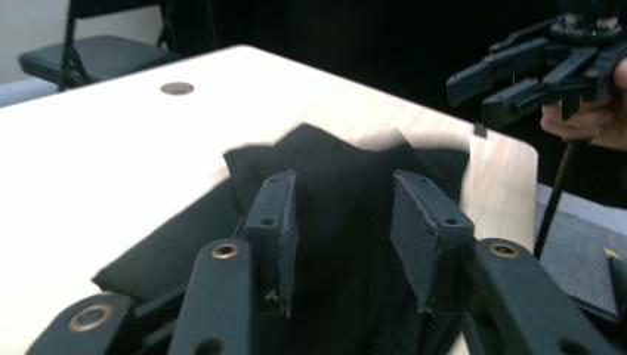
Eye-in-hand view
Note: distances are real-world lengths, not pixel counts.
Between the spot at pixel column 590, row 37 and the spot at pixel column 18, row 166, the distance is fifty-three centimetres.
Behind the spot at pixel column 339, row 86, at a greater camera distance, sits the spot at pixel column 179, row 17, by seventy-three centimetres.
The camera is separated from the spot at pixel column 221, row 124 by forty-four centimetres.
The spot at pixel column 18, row 166 has a depth from the camera of thirty-two centimetres.
Along the camera's viewing axis, the spot at pixel column 490, row 318 is six centimetres out.
Between the spot at pixel column 323, row 96 and the spot at pixel column 590, row 37, the one lying at greater depth is the spot at pixel column 323, row 96.
Taking depth into account, the spot at pixel column 221, row 124 and the spot at pixel column 179, row 17 are one hundred sixteen centimetres apart.
